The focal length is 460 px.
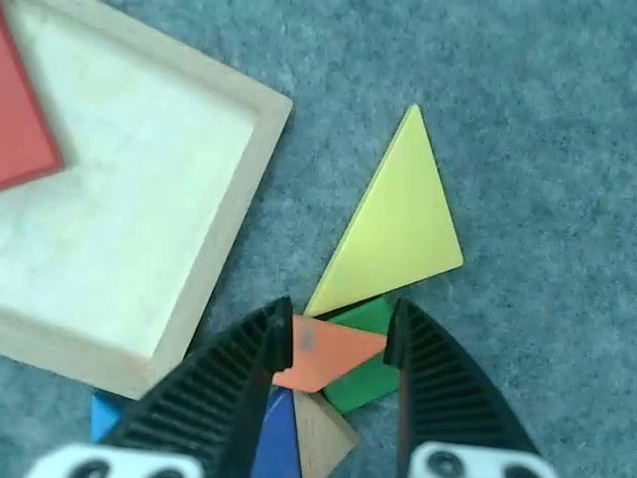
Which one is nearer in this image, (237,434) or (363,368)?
(237,434)

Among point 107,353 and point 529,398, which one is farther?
point 529,398

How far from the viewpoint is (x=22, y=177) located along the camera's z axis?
154 millimetres

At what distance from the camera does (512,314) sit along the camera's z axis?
0.198 metres

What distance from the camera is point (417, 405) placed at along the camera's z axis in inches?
3.52

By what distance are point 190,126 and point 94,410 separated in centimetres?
10.6

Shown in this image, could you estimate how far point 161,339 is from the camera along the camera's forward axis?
16.3cm

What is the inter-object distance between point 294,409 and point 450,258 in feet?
0.285

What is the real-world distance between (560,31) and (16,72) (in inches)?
8.62

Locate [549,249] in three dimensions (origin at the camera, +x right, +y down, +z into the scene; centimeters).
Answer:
(10.1, 0.5, 20.2)

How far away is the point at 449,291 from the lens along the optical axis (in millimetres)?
192

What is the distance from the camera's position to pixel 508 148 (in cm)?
19.9

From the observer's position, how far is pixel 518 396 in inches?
7.78

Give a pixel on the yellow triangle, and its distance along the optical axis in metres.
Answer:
(393, 225), 0.186 metres

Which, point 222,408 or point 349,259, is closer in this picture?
point 222,408

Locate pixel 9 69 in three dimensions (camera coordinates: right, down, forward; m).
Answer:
(-0.103, -0.057, 0.151)

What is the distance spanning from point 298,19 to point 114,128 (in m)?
0.082

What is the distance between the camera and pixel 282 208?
17.9cm
